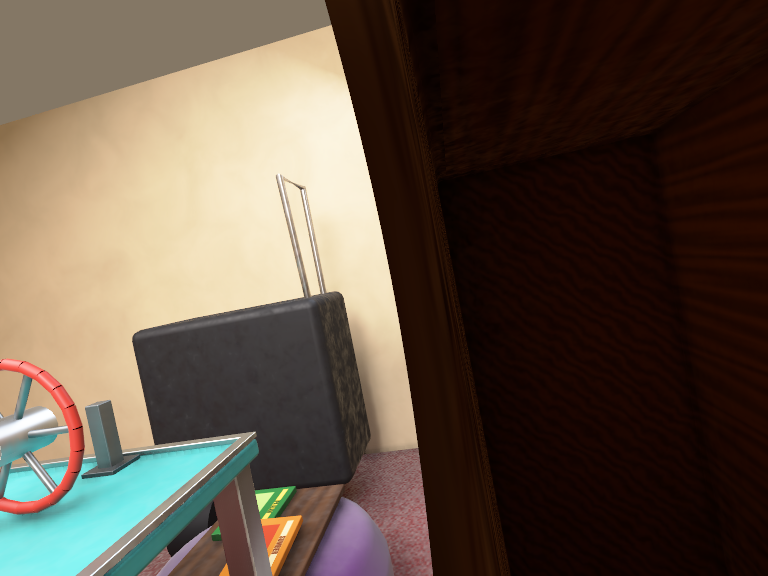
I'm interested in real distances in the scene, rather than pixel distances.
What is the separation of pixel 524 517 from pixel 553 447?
19.2 centimetres

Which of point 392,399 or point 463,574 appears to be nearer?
point 463,574

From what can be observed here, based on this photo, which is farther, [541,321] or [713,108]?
[541,321]

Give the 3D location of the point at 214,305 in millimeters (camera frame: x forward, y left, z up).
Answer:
(2496, 997, -103)

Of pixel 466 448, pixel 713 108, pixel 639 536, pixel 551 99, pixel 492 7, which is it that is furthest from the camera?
pixel 639 536

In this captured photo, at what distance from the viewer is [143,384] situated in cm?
175.8

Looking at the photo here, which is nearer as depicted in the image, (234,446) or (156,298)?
(234,446)

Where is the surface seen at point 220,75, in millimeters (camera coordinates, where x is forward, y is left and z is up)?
(2397, 924, 1200)

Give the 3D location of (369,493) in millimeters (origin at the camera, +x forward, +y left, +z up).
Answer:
(1967, 67, -953)

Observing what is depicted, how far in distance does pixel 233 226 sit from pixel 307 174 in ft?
1.735

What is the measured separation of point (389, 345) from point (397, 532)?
94.6 centimetres

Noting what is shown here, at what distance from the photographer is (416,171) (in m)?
0.068

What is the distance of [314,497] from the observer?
127.2cm

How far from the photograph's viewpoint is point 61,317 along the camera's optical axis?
2667 millimetres

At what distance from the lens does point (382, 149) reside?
2.6 centimetres

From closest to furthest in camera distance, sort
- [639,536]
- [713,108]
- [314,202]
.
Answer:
[713,108]
[639,536]
[314,202]

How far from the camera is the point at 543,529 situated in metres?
1.037

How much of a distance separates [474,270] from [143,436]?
8.322 ft

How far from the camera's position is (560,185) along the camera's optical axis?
3.212 ft

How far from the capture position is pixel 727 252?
75.5cm

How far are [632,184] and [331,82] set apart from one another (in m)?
1.816

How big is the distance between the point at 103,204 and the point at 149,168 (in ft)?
1.238

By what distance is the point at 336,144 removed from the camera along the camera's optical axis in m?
2.318
